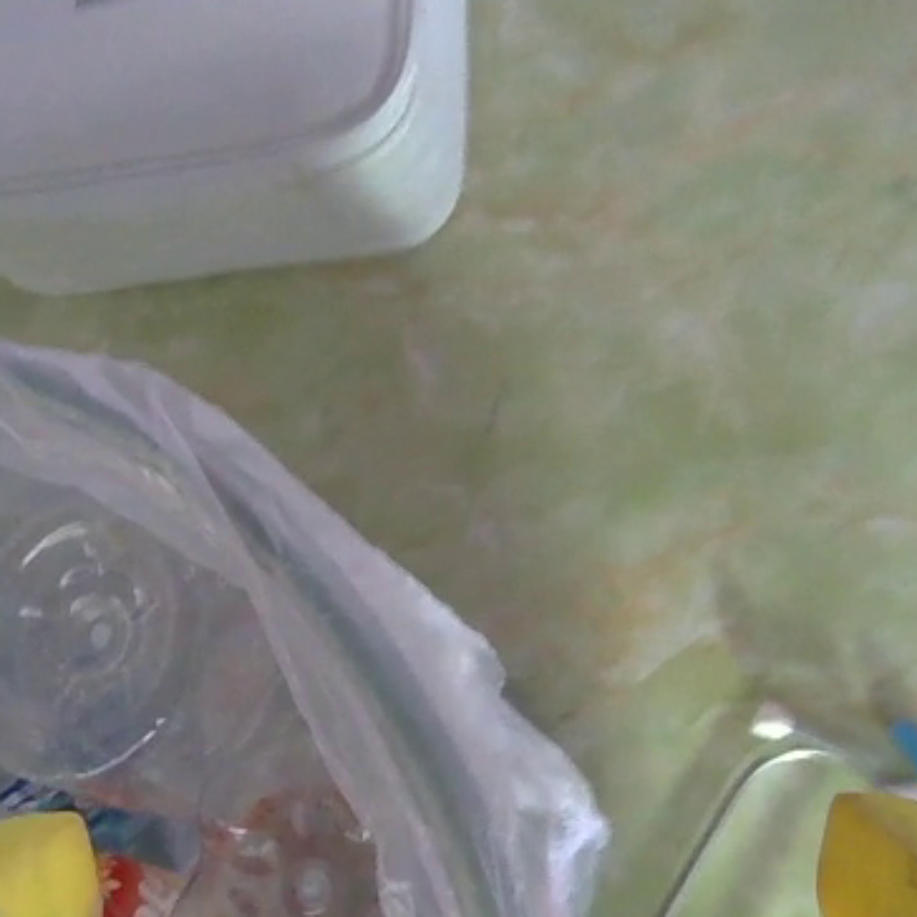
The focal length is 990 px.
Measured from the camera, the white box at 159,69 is 40.0 cm away.
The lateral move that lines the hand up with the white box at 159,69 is 11.6 cm left.
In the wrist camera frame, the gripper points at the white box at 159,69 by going up.
